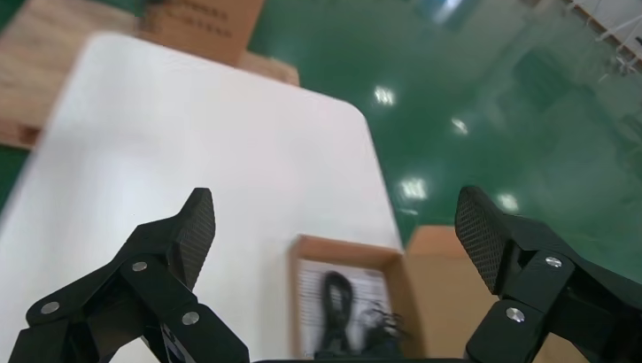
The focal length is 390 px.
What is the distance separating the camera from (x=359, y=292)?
61.8 cm

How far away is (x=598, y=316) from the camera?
0.095m

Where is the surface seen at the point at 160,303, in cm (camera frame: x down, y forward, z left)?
(2.7, 8.6, 3.6)

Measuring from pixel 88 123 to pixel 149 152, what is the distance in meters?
0.105

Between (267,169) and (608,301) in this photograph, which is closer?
(608,301)

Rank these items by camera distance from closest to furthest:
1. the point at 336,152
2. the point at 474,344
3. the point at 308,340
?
the point at 474,344
the point at 308,340
the point at 336,152

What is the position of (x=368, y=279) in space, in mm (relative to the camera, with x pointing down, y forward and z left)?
(161, 641, -79)

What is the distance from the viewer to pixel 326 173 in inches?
29.58

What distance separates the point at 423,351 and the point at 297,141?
0.439 metres

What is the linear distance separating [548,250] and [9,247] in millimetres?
569

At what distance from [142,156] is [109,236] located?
0.494 feet

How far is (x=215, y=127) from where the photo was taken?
0.711 meters

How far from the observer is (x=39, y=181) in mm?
522

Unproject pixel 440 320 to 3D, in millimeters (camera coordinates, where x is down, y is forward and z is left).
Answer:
(200, 560, -172)

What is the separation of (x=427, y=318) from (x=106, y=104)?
2.020 ft

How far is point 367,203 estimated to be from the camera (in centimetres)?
74.6

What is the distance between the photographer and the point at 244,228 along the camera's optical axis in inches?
23.79

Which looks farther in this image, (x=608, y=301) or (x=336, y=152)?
(x=336, y=152)

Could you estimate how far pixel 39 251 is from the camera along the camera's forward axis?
0.471 metres

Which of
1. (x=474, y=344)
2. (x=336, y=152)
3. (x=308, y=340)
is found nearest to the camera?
(x=474, y=344)

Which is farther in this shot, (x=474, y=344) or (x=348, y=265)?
(x=348, y=265)

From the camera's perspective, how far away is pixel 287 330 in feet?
1.744

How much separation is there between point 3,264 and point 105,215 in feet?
0.404
